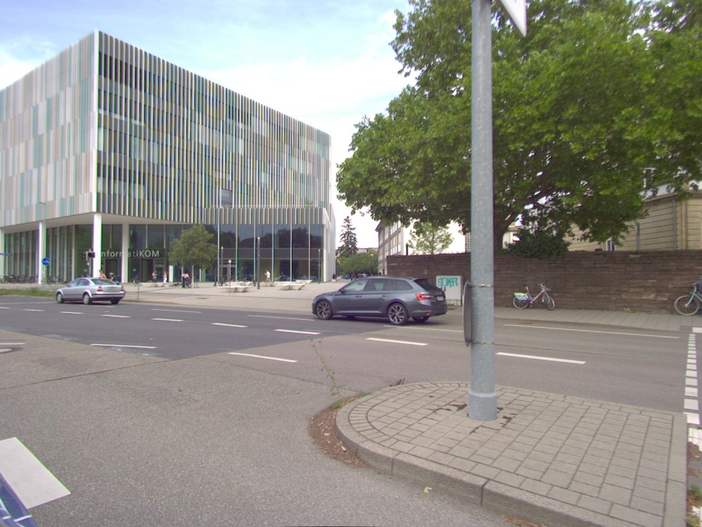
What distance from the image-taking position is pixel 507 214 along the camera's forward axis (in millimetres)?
20085

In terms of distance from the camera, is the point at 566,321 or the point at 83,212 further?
the point at 83,212

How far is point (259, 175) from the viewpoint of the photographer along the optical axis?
227 feet

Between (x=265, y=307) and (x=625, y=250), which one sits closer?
(x=265, y=307)

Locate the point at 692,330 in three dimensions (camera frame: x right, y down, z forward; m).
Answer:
(9.69, 1.85, 12.83)

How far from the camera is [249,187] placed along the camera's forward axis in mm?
67011

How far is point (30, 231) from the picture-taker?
210 ft

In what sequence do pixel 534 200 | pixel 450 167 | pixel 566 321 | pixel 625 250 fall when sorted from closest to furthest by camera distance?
pixel 566 321 → pixel 450 167 → pixel 534 200 → pixel 625 250

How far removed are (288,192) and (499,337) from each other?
6731cm

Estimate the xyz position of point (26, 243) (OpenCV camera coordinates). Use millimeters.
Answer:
(-52530, -3199, 68838)

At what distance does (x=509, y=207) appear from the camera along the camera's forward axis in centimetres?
1961

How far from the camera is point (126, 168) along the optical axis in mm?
50541

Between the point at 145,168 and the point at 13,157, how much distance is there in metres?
24.2

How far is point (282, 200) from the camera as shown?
7316 cm

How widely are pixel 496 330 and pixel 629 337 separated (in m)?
3.11

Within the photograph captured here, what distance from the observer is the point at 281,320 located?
1538 cm

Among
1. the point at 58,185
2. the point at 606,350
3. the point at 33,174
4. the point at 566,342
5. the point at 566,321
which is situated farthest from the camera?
the point at 33,174

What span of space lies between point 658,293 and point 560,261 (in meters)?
3.45

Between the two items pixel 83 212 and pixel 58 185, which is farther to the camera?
pixel 58 185

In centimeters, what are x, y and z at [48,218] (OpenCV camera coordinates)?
(-3797, -556, 5344)

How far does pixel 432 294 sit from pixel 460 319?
3.33ft

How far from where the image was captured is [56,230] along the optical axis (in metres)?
61.8

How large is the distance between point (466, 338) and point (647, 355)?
11.5ft
